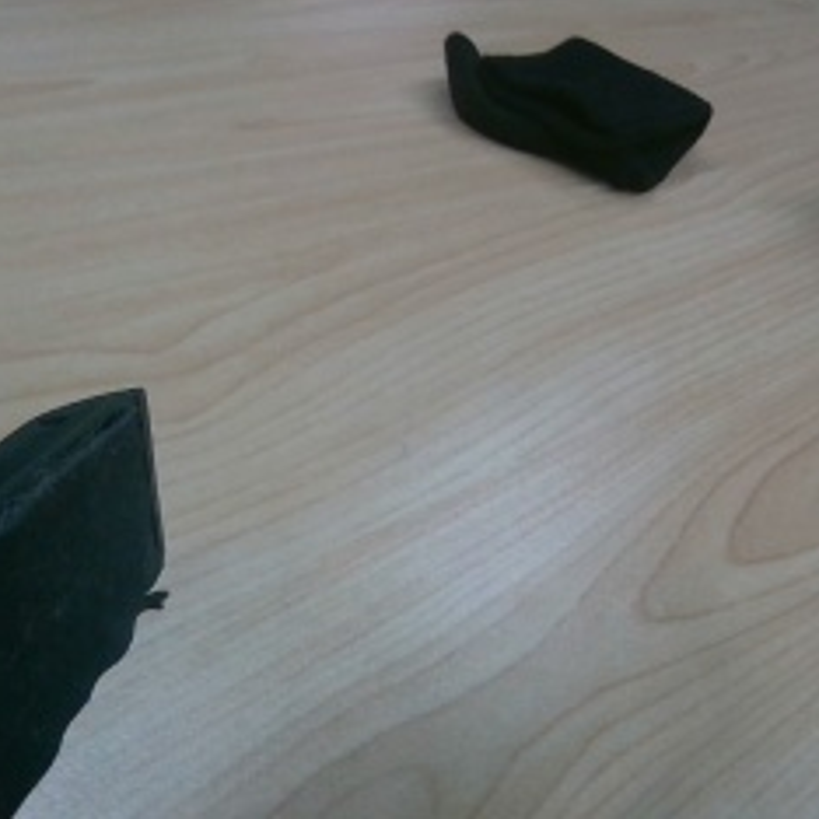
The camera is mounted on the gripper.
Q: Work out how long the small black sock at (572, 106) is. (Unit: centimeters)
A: 10.3 cm
